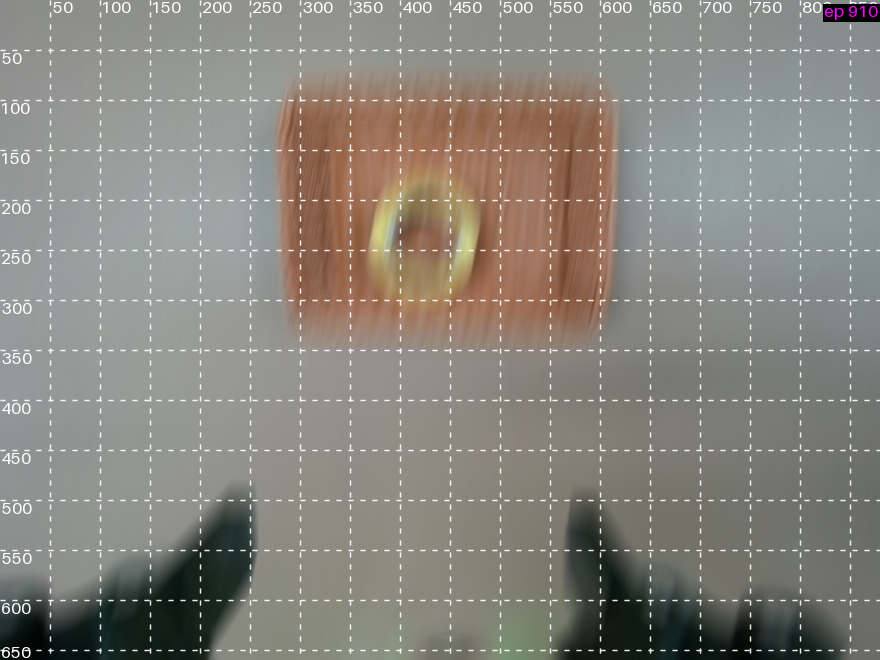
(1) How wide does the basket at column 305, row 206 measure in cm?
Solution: I'd estimate 24.4 cm.
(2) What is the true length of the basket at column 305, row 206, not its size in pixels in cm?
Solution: Maybe 34.6 cm.
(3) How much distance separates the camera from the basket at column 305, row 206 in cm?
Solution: Around 57.9 cm.
